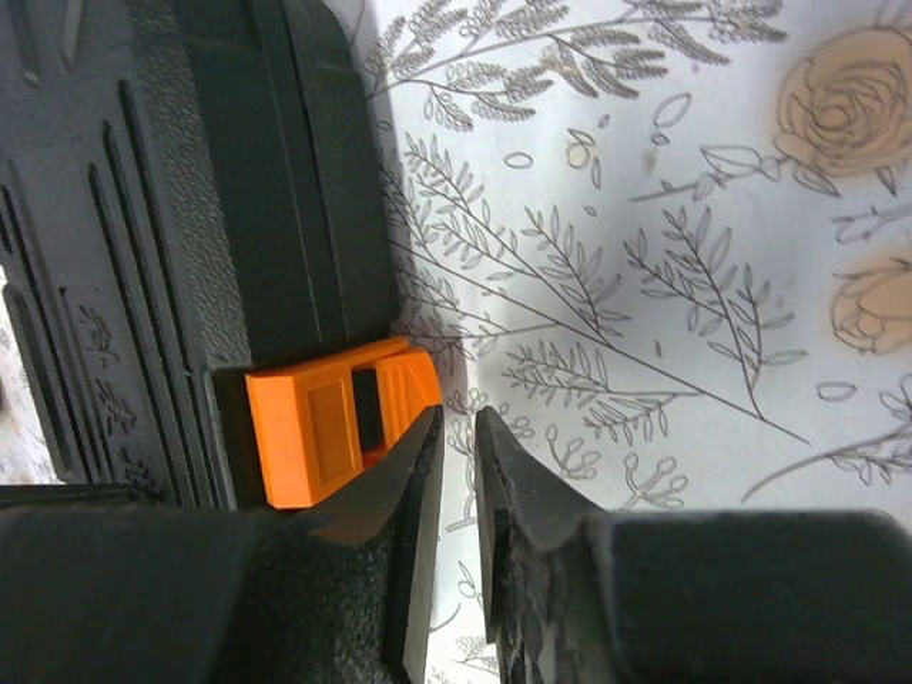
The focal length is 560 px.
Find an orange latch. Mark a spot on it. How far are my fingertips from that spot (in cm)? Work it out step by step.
Where the fingertips would meet: at (458, 418), depth ~ 14.9 cm
Orange latch: at (302, 405), depth ~ 13.6 cm
Forward = object depth - fingertip depth = 13.6 - 14.9 = -1.3 cm
Right of the fingertips ~ -3.8 cm
Down from the fingertips ~ -0.5 cm
Straight-line distance = sqrt(forward**2 + right**2 + down**2) = sqrt((-1.3)**2 + (-3.8)**2 + (-0.5)**2) = 4.0 cm
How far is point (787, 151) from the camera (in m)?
0.113
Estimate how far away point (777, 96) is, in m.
0.111
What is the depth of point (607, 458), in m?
0.153
